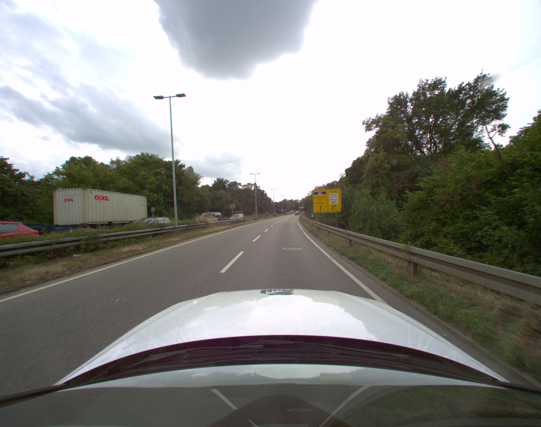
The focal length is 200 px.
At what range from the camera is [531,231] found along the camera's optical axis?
201 inches

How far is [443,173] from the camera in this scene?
856 centimetres

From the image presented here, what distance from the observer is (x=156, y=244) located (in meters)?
9.28

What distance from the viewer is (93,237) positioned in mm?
7795

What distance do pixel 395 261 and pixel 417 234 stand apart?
4.33 metres

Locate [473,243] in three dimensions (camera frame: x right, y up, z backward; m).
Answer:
(6.74, -1.03, -6.85)

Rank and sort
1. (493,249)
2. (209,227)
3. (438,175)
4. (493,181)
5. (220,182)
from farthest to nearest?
(220,182) → (209,227) → (438,175) → (493,181) → (493,249)

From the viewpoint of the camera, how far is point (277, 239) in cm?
1206

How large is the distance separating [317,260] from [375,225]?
342 inches

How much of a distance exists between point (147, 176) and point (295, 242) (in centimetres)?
3663

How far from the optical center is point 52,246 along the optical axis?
642 cm

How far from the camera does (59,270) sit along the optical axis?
505 cm

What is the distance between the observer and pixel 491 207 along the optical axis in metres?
6.08

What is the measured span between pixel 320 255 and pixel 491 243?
4972mm

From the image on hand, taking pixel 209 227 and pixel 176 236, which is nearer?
pixel 176 236

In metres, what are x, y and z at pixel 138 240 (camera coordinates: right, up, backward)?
(-6.88, -1.42, -10.24)

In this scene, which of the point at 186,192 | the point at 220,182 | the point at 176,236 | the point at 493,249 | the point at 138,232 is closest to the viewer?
the point at 493,249

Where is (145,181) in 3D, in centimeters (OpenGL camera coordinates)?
(-2356, 562, -3703)

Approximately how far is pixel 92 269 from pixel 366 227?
14.0 meters

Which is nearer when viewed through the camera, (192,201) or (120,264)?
(120,264)

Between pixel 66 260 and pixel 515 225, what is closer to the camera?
pixel 515 225

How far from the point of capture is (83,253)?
7.39 metres

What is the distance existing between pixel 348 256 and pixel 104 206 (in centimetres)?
1826
